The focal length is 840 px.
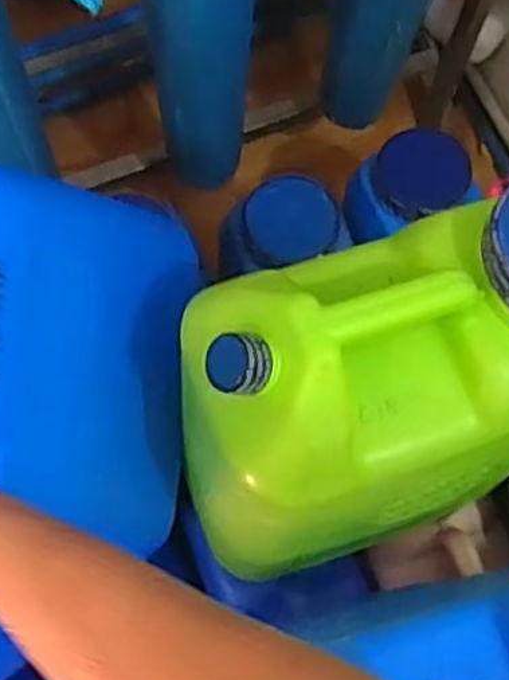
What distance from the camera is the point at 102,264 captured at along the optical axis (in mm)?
567

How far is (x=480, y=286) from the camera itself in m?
0.570

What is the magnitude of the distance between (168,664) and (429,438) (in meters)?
0.317

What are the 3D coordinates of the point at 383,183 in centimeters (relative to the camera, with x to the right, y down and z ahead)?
(16.4, -19.9, 106.5)

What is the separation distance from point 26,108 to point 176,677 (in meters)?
0.719

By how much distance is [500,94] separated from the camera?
149.7 centimetres

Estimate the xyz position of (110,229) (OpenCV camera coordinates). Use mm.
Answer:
(-98, -76, 578)

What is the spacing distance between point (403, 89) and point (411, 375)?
1151 millimetres

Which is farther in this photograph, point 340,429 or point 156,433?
point 156,433

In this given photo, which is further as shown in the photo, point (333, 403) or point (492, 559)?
point (492, 559)

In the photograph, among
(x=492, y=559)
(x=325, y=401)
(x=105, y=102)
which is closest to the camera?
(x=325, y=401)

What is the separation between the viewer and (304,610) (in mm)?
888

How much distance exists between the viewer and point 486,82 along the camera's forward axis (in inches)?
59.72

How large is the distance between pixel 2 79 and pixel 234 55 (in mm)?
260

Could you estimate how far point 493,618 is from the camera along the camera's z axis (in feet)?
1.872

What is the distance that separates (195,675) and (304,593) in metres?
0.634

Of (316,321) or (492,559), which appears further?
(492,559)

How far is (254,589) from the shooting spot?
92.7 centimetres

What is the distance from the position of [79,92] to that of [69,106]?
0.108 ft

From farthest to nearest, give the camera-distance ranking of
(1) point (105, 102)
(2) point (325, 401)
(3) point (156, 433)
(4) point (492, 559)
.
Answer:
(1) point (105, 102)
(4) point (492, 559)
(3) point (156, 433)
(2) point (325, 401)

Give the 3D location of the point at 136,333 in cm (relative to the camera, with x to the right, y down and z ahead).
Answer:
(-9.1, -0.5, 64.8)

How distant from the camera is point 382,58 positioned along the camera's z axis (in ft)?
3.579

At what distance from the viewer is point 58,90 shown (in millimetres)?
1416
